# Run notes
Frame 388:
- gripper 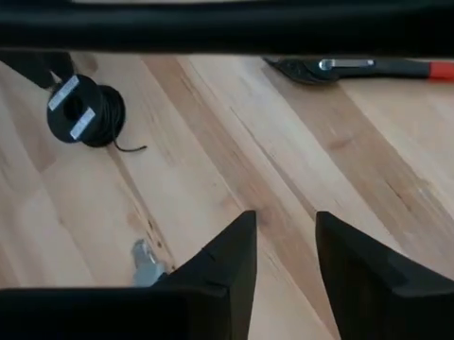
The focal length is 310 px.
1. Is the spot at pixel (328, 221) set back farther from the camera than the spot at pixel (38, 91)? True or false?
False.
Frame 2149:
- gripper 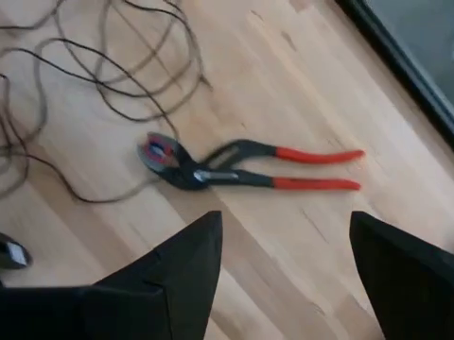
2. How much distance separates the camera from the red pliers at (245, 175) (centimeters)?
32.6 cm.
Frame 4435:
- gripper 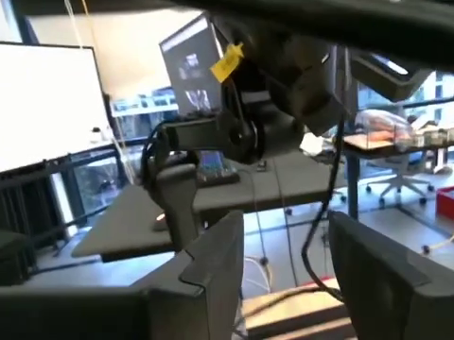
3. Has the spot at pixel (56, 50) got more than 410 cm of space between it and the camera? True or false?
False.
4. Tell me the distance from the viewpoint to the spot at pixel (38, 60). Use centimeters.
244.9 cm.
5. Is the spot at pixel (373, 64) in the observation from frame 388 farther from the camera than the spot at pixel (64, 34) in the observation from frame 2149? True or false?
False.
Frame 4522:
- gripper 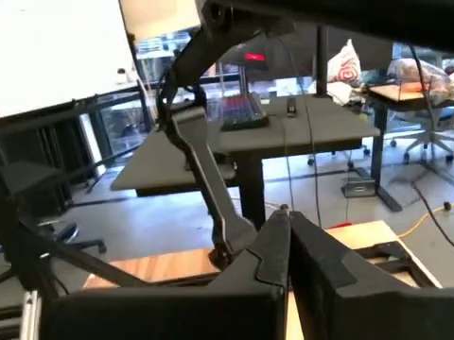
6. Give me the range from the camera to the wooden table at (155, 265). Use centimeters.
76.7 cm.
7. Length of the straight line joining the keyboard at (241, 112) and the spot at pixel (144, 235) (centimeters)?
150.1 cm.
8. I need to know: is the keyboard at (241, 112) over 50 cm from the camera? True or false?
True.
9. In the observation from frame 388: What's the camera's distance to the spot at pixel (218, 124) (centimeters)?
28.9 cm.
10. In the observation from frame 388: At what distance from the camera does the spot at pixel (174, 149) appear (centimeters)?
30.5 cm.
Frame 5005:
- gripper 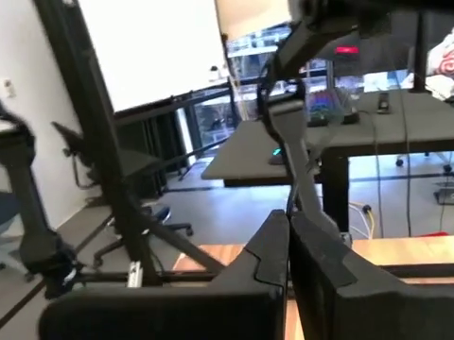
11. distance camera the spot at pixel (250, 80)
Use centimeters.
311.6 cm.
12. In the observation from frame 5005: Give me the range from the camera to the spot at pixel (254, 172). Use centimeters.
88.3 cm.
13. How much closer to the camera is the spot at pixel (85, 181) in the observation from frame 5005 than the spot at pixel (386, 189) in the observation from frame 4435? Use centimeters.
93.7 cm.
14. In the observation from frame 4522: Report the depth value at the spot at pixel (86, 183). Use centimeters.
305.0 cm.
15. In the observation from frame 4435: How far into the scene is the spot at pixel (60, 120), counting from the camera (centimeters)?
259.9 cm.
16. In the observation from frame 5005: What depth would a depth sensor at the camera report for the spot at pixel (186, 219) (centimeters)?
247.6 cm.
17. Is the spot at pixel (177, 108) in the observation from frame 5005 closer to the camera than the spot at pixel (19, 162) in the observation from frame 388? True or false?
False.
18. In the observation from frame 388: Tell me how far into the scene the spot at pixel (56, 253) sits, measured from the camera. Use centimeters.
34.9 cm.
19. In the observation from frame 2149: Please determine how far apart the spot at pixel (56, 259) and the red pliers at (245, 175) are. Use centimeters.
19.9 cm.
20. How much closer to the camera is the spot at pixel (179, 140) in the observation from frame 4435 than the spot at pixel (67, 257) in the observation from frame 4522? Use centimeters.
16.3 cm.
